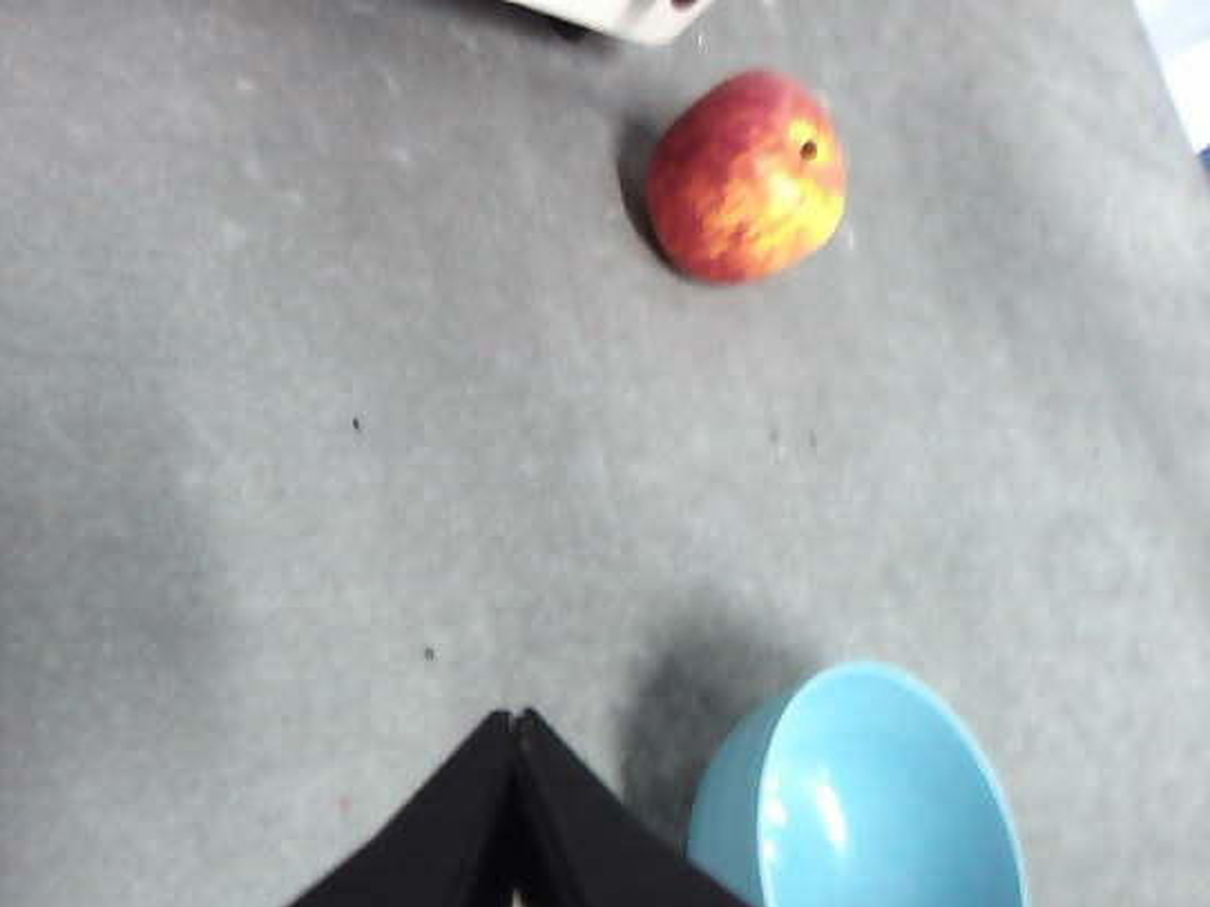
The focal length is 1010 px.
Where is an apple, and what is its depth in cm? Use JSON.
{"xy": [746, 184], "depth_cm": 36.5}
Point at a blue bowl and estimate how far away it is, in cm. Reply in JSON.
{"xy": [849, 809], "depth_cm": 35.9}
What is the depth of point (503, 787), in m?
0.11
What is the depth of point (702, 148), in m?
0.37
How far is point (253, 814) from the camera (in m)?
0.25
